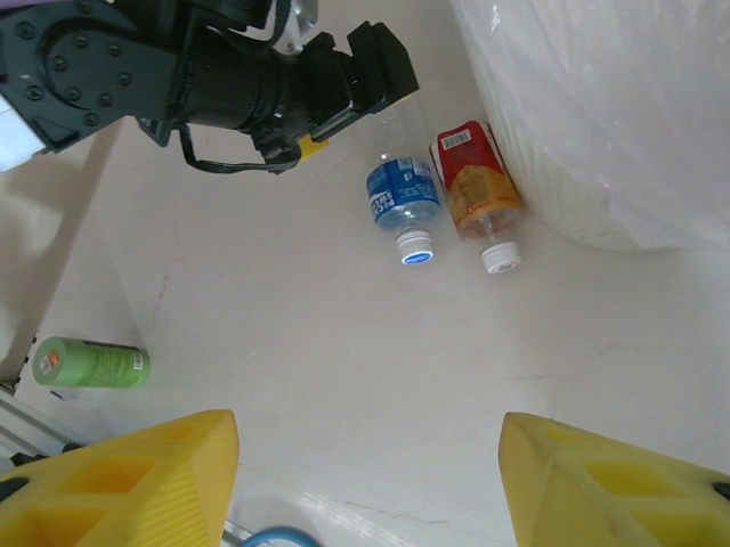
Lining my fingers up with the cap @ [500, 256] takes a sideways move of 4.3 inches to the right.
The estimated depth of the cap @ [500, 256] from the camera is 14.7 inches.
Measured sideways from the fingers, the position of the blue-labelled bottle @ [402, 188] is 1.2 inches to the right.
